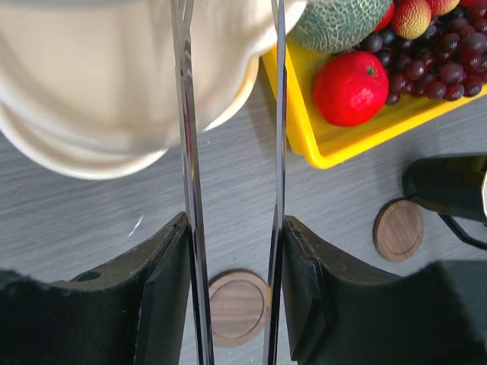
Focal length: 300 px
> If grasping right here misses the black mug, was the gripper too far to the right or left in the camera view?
Left.
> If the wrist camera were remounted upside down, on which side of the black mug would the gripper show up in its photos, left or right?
Right.
